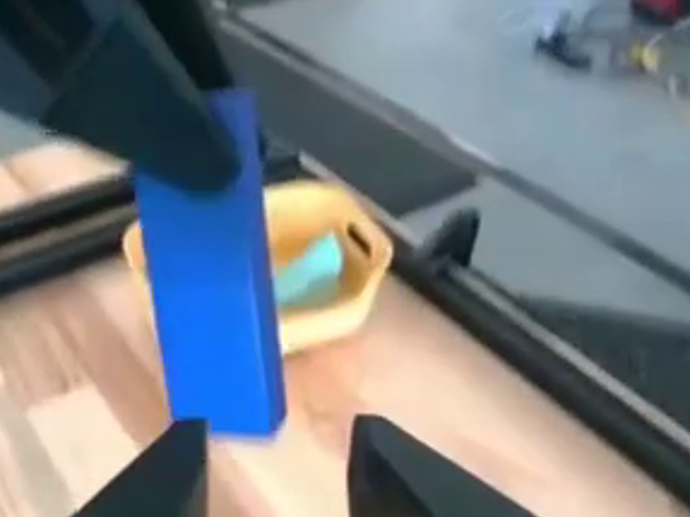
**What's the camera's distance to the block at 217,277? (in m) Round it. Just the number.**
0.18

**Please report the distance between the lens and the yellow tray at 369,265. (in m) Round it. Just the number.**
0.51

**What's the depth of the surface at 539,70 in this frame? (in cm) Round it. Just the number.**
315

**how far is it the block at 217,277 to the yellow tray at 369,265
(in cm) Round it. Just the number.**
34

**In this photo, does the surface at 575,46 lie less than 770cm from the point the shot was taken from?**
yes

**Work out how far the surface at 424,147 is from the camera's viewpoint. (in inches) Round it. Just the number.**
103

